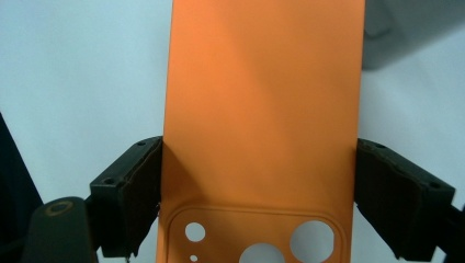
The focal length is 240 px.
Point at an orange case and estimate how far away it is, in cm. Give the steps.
Location: (260, 135)
Edges: (165, 126), (356, 136)
Size in pixels = sqrt((356 - 165)^2 + (136 - 126)^2) = 191 px
True size: about 6.5 cm
Depth = focal length * true size / size in pixels = 240 * 6.5 / 191 = 8.2 cm
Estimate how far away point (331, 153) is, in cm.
8.0
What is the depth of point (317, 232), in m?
0.15
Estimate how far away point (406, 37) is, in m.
0.15
